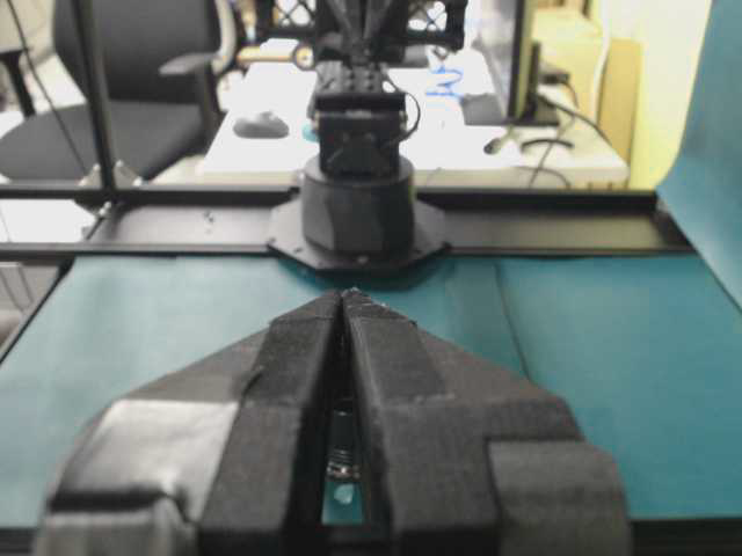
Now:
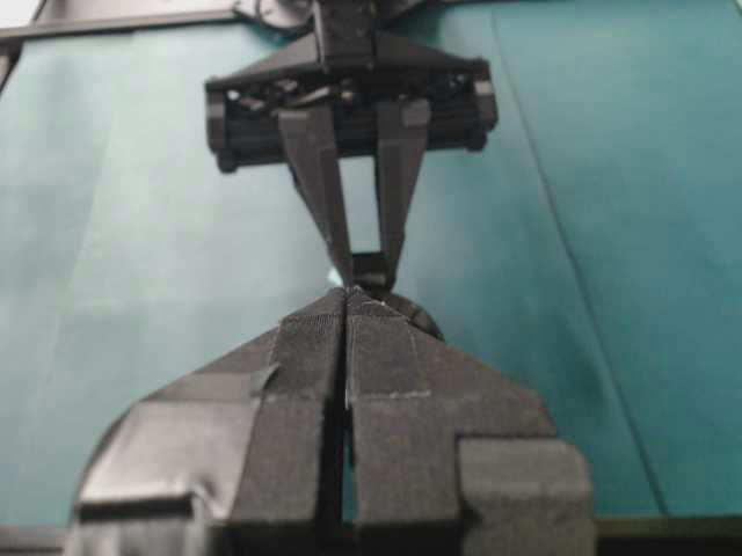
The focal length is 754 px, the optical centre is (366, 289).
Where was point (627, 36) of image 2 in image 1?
[619, 296]
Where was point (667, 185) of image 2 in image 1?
[657, 431]
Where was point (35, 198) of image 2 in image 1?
[65, 393]
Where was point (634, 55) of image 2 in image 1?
[625, 312]
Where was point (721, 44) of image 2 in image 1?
[704, 310]
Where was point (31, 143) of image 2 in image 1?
[70, 343]
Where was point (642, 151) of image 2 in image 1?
[634, 398]
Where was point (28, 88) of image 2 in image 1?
[75, 296]
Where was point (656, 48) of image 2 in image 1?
[645, 308]
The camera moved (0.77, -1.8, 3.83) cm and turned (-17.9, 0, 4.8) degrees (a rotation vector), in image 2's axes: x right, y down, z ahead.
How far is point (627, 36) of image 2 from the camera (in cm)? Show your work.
In image 1: (619, 296)
Lens distortion: small
Corrected for the turn = (619, 296) rotated by (17.9, 0, -4.8) degrees = (622, 30)
Shift in y = 30 - 36 = -6 px, too small to triangulate
Depth ≈ 67.4 cm
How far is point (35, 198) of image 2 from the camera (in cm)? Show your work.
In image 1: (65, 393)
Lens distortion: small
Corrected for the turn = (65, 393) rotated by (17.9, 0, -4.8) degrees = (65, 181)
Shift in x = 65 - 35 = 30 px
Pixels from centre = 65 - 366 = -301 px
Depth = (focal length * move right - pixels from centre * move ahead) / shift = (754 * 0.77 - (-301) * 3.83) / 30 = (580.58 - (-1152.83)) / 30 = 1733.41 / 30 = 57.8 cm
